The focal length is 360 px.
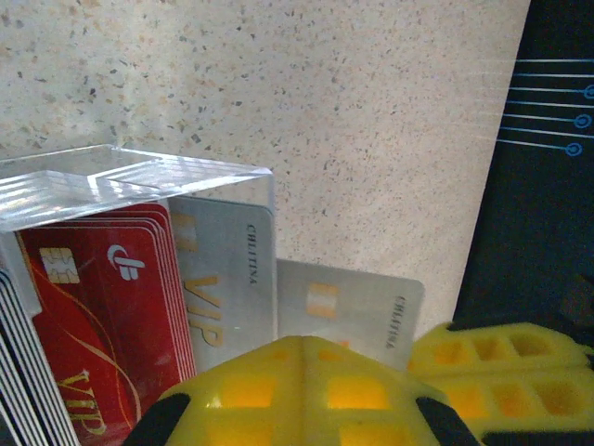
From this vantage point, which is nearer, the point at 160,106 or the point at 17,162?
the point at 17,162

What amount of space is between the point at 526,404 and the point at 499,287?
0.566 meters

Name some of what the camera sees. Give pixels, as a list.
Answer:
- silver card [357,311]

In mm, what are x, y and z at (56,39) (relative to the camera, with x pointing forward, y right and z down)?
(114, -77, -58)

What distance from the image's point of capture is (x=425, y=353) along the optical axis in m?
0.118

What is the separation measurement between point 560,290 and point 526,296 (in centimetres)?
4.6

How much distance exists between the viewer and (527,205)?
0.536 metres

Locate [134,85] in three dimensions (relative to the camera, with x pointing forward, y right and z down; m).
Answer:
(0.135, -0.061, -0.052)

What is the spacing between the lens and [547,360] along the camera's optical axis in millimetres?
103

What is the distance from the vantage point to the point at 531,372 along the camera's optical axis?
0.101m

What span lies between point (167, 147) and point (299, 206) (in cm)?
9.7

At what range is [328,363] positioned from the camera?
0.245 feet

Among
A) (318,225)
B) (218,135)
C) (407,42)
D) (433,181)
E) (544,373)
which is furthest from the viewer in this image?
(433,181)

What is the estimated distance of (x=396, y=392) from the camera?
0.064 m

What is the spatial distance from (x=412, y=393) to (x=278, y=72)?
6.53 inches

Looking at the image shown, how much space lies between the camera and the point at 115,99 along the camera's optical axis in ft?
0.433

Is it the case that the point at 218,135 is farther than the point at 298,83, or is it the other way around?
the point at 298,83

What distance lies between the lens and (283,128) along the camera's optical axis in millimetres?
199
